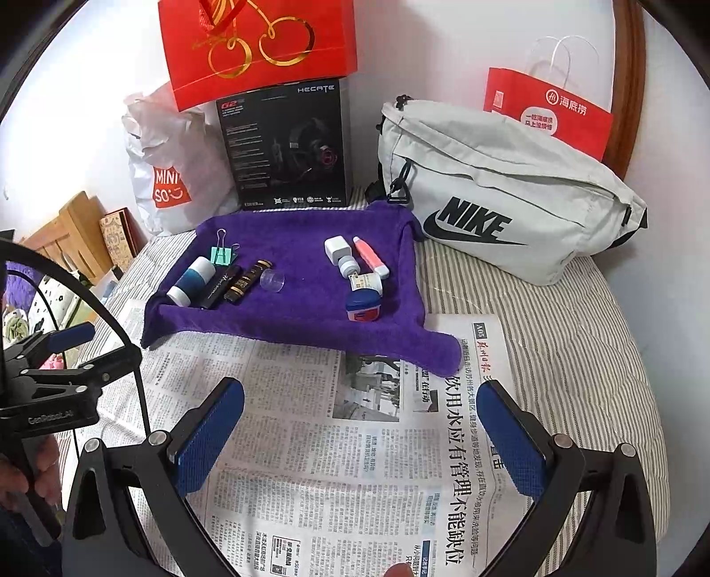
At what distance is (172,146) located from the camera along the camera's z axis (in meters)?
0.30

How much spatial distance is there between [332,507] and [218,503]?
0.341 ft

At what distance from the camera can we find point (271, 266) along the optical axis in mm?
365

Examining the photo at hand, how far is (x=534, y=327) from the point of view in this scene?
11.25 inches

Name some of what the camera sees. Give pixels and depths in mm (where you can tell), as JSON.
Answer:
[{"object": "clear cap", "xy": [272, 281]}, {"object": "blue-lidded jar", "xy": [364, 306], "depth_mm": 272}]

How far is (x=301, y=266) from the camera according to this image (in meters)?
0.36

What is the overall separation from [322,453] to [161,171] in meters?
0.49

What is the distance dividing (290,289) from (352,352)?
0.391 ft

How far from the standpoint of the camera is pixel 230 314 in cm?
26.6

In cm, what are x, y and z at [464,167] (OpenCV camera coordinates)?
(13.6, -17.7, 31.0)

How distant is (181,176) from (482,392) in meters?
0.48

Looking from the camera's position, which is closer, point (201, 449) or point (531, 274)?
point (201, 449)

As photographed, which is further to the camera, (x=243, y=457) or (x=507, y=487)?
(x=243, y=457)

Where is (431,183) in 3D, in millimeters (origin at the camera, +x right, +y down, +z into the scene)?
(93, -155, 324)

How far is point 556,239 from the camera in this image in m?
0.27

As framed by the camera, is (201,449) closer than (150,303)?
Yes

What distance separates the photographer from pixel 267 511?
168mm

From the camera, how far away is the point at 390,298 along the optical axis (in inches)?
12.48
